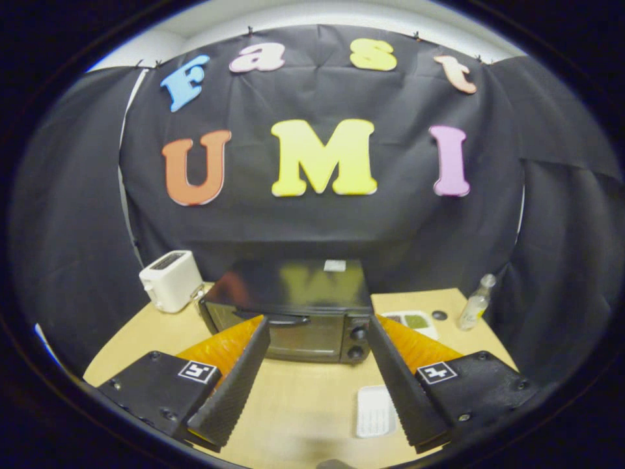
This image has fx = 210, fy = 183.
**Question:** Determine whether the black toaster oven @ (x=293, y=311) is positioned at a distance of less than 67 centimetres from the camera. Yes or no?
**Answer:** Yes.

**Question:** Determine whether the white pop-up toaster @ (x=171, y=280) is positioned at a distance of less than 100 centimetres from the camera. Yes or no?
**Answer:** Yes.

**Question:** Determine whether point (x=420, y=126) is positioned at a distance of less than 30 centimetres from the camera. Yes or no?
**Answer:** No.

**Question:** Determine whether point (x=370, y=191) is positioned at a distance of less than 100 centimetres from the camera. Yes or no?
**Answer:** Yes.

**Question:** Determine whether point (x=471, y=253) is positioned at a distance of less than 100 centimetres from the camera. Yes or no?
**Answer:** Yes.

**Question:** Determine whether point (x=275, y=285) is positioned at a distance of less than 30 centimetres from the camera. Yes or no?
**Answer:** No.

